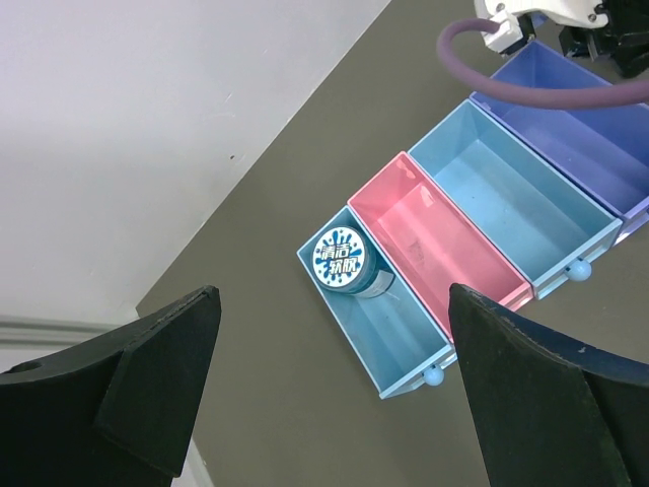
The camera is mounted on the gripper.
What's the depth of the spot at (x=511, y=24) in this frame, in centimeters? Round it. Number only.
26
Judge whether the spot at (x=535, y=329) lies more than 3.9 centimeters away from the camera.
Yes
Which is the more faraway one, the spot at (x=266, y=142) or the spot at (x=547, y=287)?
spot at (x=266, y=142)
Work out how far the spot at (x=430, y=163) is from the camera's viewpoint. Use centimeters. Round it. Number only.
41
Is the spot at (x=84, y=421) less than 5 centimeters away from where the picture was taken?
No
